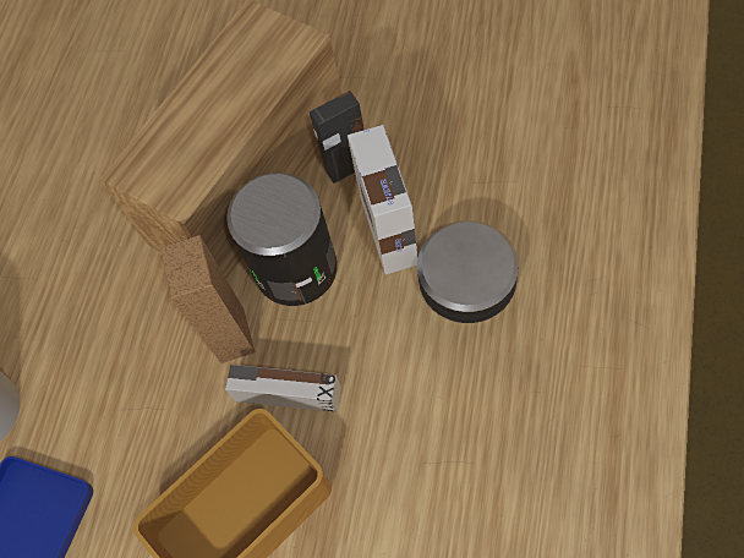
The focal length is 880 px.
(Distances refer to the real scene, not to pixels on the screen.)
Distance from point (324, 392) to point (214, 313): 4 in
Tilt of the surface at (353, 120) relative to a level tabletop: 90°
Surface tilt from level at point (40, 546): 0°
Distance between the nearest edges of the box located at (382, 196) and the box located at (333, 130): 1 in
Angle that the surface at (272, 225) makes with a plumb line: 90°
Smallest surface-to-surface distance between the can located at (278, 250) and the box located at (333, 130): 2 in
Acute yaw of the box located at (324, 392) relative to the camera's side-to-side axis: 8°
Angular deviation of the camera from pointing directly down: 25°
